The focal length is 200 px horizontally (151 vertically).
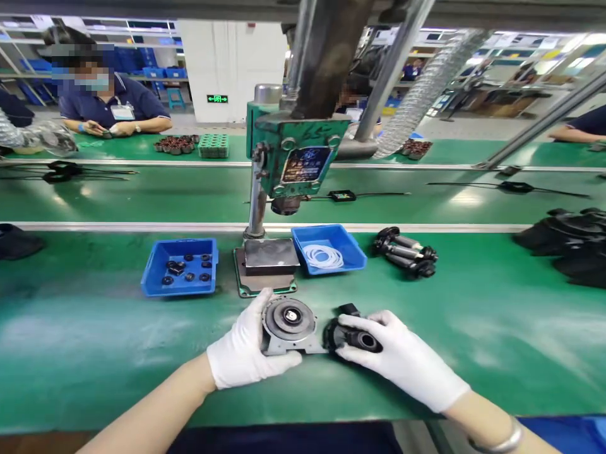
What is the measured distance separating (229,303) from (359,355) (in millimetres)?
209

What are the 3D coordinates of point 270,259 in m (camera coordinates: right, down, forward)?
(-0.056, 0.075, 0.341)

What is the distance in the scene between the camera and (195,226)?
1.543 ft

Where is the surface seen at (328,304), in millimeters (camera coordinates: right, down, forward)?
(44, 194, 401)

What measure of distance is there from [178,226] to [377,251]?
19.45 inches

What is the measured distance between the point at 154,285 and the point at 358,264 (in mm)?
398

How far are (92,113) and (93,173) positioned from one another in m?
0.613

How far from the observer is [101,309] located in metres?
0.274

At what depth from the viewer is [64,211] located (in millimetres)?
495

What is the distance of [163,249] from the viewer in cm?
34.6

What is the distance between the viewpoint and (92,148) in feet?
2.141

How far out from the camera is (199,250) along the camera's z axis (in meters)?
0.395

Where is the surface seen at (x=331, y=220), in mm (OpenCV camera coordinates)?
(96, -33, 758)

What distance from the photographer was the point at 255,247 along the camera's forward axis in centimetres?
35.5

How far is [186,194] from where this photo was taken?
610 millimetres

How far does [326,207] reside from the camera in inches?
28.76

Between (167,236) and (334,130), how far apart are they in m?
0.448

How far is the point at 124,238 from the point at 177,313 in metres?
0.274
